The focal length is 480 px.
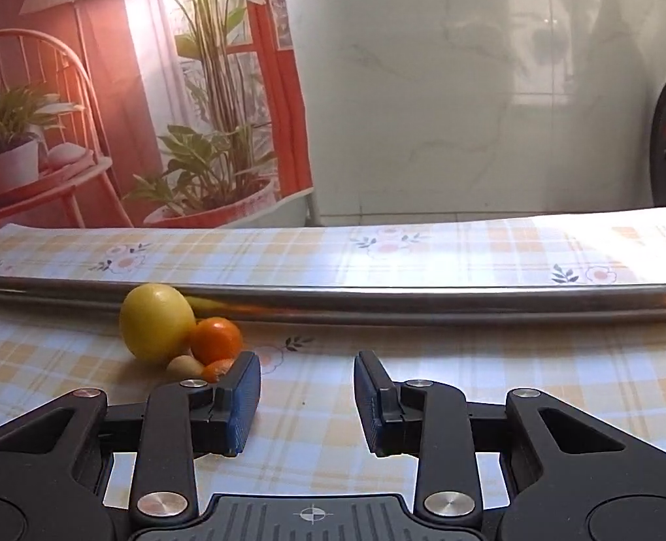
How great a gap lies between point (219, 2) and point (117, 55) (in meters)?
0.27

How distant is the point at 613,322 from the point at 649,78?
135.1 cm

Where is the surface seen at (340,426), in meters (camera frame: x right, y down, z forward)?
(0.005, 0.097, 0.292)

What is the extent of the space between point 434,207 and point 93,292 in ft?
4.21

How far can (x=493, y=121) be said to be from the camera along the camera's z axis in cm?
138.4

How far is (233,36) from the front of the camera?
3.482ft

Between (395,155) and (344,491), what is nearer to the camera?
(344,491)

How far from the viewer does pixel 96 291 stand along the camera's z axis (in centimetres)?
41.0

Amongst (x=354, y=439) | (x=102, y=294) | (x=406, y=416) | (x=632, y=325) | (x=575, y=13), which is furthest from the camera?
(x=575, y=13)

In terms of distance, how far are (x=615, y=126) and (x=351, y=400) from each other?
1.45 m

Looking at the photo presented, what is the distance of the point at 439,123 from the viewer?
4.611 ft

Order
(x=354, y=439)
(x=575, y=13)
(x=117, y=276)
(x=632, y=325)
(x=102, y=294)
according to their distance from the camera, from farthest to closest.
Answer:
(x=575, y=13)
(x=117, y=276)
(x=102, y=294)
(x=632, y=325)
(x=354, y=439)

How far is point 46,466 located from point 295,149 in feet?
4.17

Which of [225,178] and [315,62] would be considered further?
[315,62]

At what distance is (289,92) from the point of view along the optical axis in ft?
3.96

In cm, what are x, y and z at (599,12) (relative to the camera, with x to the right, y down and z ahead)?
(80.3, -74.8, 114.6)

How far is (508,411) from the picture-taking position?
89 millimetres

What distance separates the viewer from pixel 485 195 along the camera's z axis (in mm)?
1514

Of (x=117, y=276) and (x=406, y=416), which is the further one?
(x=117, y=276)

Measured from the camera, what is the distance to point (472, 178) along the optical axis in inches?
58.62

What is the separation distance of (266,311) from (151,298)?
8.9 centimetres

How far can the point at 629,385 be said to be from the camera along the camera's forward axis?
10.75 inches

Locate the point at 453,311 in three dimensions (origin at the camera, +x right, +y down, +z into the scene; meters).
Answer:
(0.086, 0.029, 0.342)
